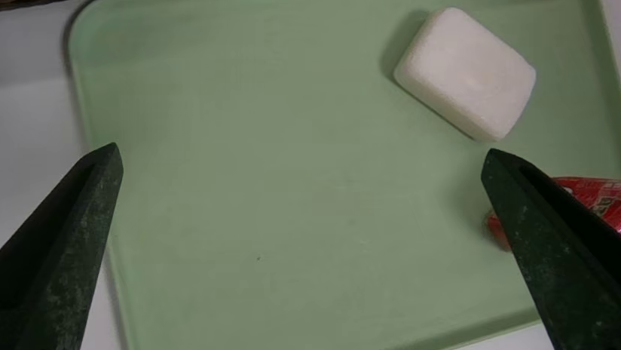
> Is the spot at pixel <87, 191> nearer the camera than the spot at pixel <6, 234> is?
Yes
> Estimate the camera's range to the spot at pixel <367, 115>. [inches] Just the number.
13.4
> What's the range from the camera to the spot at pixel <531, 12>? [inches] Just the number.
15.1
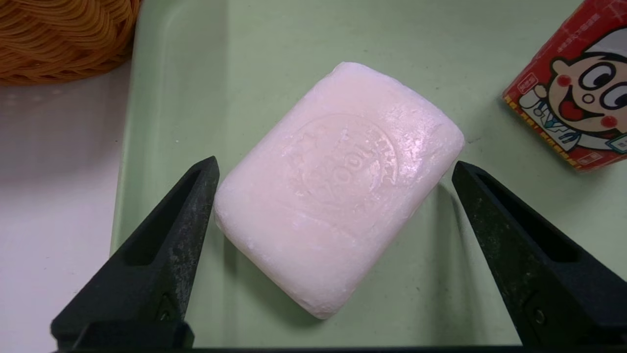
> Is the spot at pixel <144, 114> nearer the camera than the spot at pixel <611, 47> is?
No
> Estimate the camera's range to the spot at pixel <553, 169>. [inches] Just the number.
5.3
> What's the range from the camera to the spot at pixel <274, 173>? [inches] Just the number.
4.4
